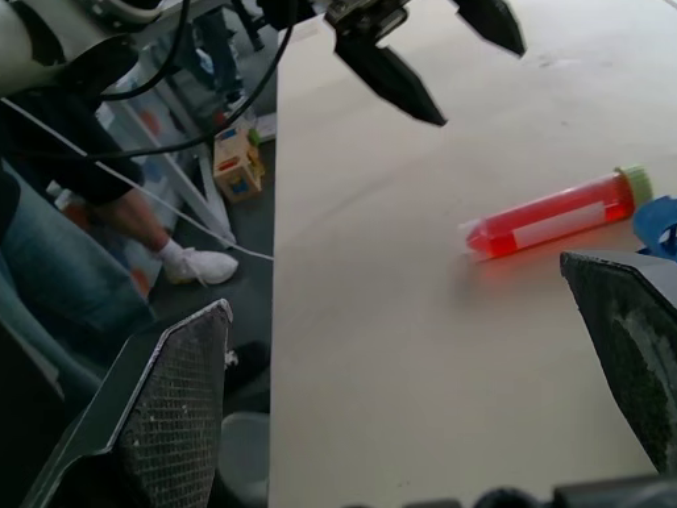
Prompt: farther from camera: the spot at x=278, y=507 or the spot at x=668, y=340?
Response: That's the spot at x=278, y=507.

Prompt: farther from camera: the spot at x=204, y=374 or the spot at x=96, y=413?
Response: That's the spot at x=204, y=374.

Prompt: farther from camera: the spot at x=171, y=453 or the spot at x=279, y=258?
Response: That's the spot at x=279, y=258.

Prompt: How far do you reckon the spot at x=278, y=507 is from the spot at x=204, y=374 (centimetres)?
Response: About 21.3cm, straight-line.

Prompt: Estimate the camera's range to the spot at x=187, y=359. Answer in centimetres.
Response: About 8.2cm from the camera.

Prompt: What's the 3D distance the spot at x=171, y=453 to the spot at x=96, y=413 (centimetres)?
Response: About 1.3cm, straight-line.

